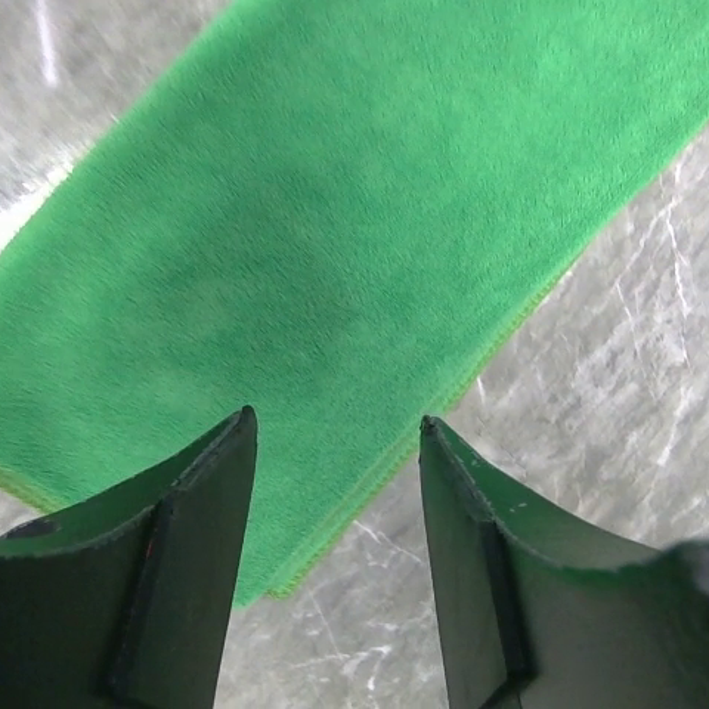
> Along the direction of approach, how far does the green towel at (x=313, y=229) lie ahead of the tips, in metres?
0.076 meters
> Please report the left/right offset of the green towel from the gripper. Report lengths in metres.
left by 0.011 meters
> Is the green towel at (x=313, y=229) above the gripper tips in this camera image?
yes
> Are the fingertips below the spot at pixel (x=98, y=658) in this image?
no
